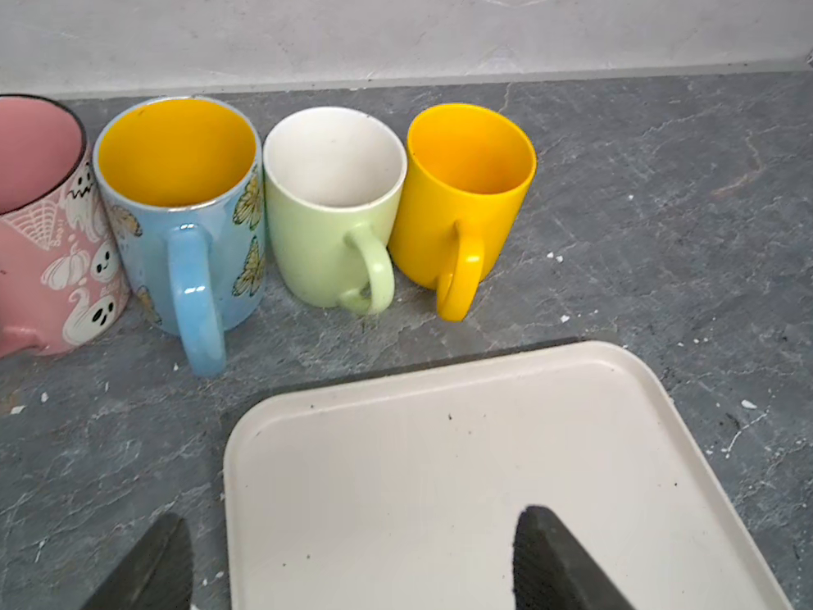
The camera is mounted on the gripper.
> If some code reports x(the pale green mug at [335, 163]) < x(the yellow mug at [472, 152]) for this photo, which way across the image, left or right, does its x-axis run? Answer in JSON.
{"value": "right"}
> If the image were flipped vertically, which would be further left, the yellow mug at [472, 152] or the pale green mug at [335, 163]? Answer in JSON.
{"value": "the pale green mug"}
